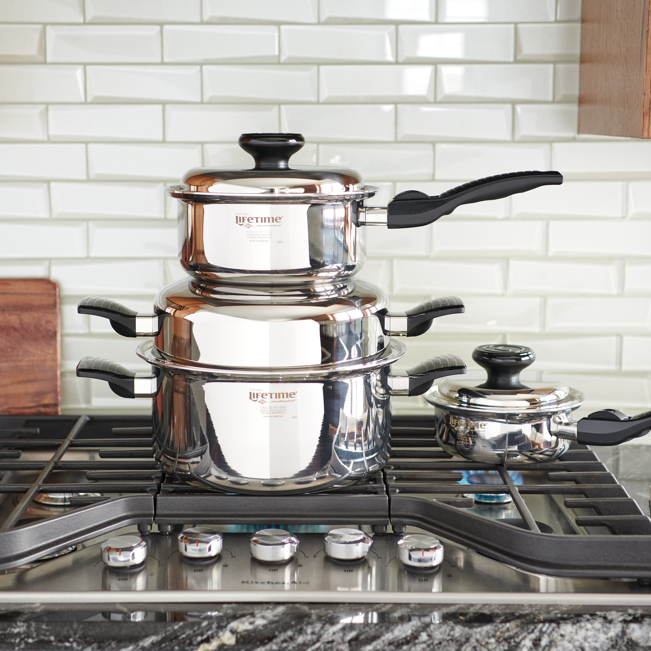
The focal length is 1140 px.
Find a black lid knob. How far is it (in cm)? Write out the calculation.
Pixel: (271, 148)
Opposite edges: (242, 148), (304, 143)
Apparent span = sqrt((304 - 242)^2 + (148 - 143)^2) = 62 px
Real span ≈ 6.4 cm
Depth = focal length * real span / apparent span = 1140 * 6.4 / 62 = 117.7 cm
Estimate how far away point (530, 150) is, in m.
1.485
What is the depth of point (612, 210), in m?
1.498
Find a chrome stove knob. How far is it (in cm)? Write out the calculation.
Pixel: (420, 550)
Opposite edges: (398, 547), (442, 554)
Apparent span = sqrt((442 - 398)^2 + (554 - 547)^2) = 45 px
Real span ≈ 4.3 cm
Depth = focal length * real span / apparent span = 1140 * 4.3 / 45 = 108.9 cm
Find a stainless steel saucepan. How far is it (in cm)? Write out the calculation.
Pixel: (302, 215)
Opposite edges: (178, 228), (559, 182)
Apparent span = sqrt((559 - 178)^2 + (228 - 182)^2) = 384 px
Real span ≈ 38.5 cm
Depth = focal length * real span / apparent span = 1140 * 38.5 / 384 = 114.3 cm
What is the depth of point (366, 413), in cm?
116.8
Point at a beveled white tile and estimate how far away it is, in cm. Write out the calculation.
Pixel: (455, 43)
Opposite edges: (398, 44), (514, 43)
Apparent span = sqrt((514 - 398)^2 + (44 - 43)^2) = 116 px
Real span ≈ 14.7 cm
Depth = focal length * real span / apparent span = 1140 * 14.7 / 116 = 144.5 cm
